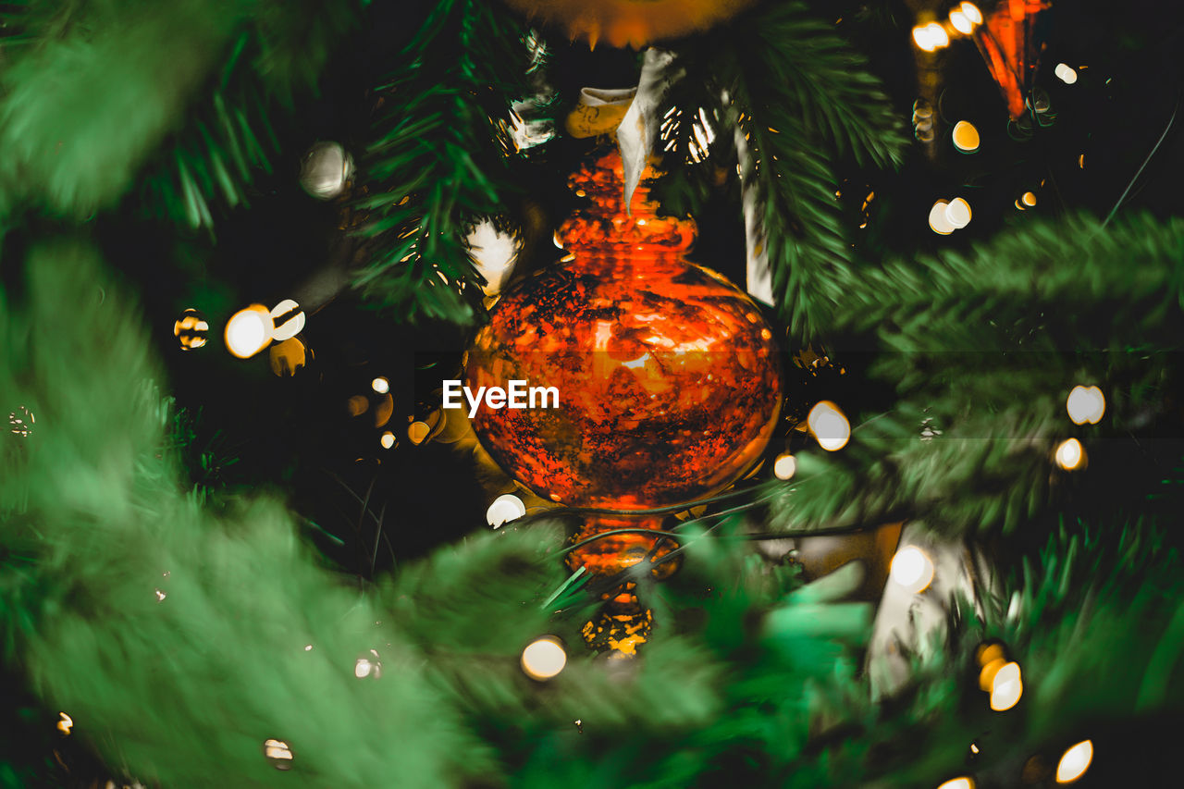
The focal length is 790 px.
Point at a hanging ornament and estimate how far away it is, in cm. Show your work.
Position in the image: (625, 375)
Endpoints: (614, 151), (636, 612)
Apparent size = sqrt((636 - 614)^2 + (612 - 151)^2) = 462 px
Real size ≈ 11.6 cm
Depth = focal length * real size / apparent size = 790 * 11.6 / 462 = 19.8 cm
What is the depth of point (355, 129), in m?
0.210
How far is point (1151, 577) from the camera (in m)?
0.213
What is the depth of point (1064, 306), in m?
0.200
